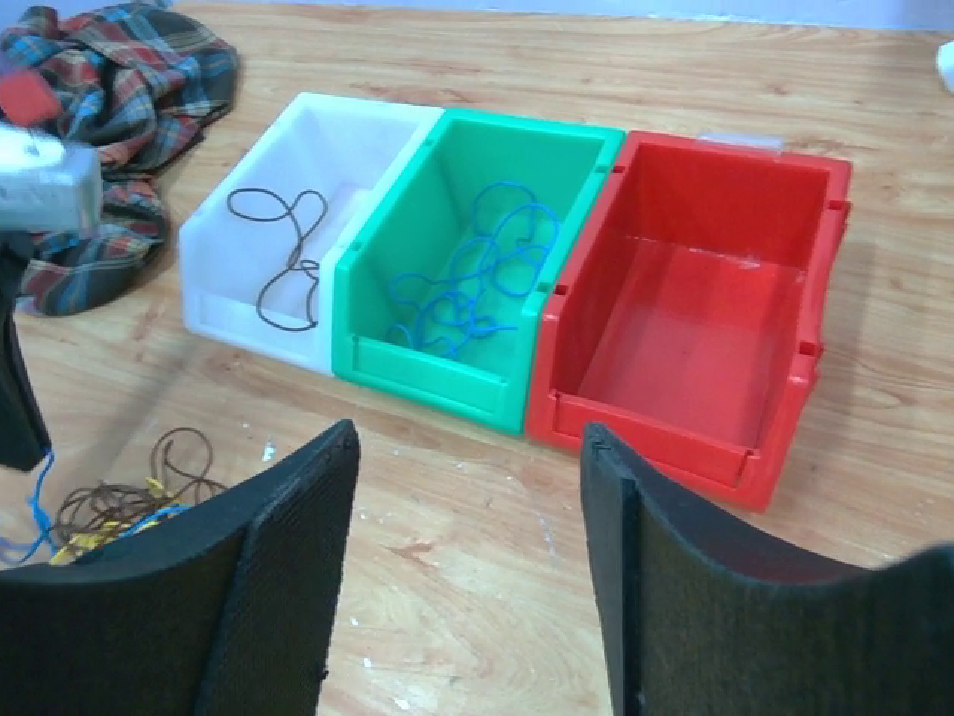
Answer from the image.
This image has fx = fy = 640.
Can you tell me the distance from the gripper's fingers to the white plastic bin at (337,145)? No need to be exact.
The gap is 15 in.
